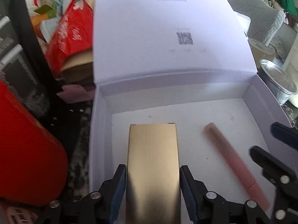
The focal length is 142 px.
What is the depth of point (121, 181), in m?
0.092
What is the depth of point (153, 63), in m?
0.144
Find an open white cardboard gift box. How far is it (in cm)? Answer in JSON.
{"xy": [101, 123], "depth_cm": 13.7}
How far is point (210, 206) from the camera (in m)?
0.068
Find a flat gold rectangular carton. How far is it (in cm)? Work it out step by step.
Pixel: (153, 178)
Edge pixels: (127, 179), (179, 179)
Size in pixels = 179 - 127 = 52 px
Actual size ≈ 3.7 cm
Distance = focal length * actual size / size in pixels = 142 * 3.7 / 52 = 10.1 cm
